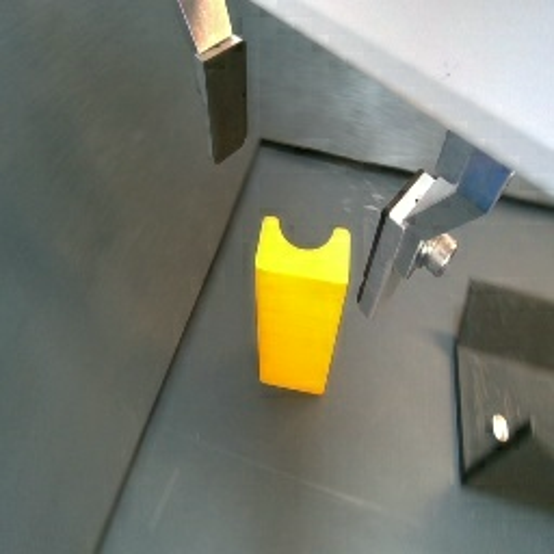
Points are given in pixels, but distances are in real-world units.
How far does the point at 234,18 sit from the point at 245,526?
37.2 centimetres

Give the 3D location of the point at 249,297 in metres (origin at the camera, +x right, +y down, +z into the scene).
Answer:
(-0.017, 0.012, 0.288)

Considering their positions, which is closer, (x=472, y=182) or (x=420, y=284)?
(x=472, y=182)

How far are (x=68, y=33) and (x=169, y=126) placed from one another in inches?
3.26

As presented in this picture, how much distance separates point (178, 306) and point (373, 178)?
0.746ft

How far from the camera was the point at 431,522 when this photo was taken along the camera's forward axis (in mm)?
208

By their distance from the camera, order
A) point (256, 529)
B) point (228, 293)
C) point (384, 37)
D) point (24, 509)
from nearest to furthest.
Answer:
1. point (384, 37)
2. point (24, 509)
3. point (256, 529)
4. point (228, 293)

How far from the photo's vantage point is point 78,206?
22.0 centimetres

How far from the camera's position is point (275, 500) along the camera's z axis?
0.21 metres

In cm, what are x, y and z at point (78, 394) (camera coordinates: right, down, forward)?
(-11.5, 5.2, 20.1)

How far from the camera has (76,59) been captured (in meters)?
0.24

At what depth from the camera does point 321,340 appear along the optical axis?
8.03 inches

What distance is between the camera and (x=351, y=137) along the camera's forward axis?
0.36 m

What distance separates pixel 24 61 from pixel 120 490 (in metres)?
0.21

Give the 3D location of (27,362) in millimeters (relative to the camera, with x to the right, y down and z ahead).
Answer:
(-134, 35, 185)

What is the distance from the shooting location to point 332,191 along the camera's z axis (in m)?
0.35

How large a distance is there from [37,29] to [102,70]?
0.134 ft

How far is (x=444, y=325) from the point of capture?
0.28 metres

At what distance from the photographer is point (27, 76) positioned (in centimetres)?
21.1

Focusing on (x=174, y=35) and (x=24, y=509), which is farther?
(x=174, y=35)

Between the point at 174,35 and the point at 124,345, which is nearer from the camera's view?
the point at 124,345

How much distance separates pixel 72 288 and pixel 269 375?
0.443ft

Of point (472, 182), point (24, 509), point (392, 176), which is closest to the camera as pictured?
point (472, 182)
